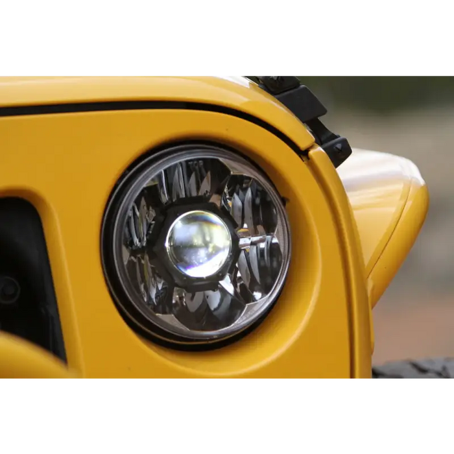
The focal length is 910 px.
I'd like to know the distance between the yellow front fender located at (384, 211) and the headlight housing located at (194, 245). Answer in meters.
Around 0.283 meters
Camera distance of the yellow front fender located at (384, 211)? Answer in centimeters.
Around 102.6 centimeters
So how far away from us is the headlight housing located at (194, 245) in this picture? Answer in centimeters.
Around 83.6 centimeters
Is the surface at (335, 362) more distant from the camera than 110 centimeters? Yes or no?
No
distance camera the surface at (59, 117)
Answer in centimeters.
Around 78.0 centimeters
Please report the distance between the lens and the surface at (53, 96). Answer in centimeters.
Around 78.4 centimeters
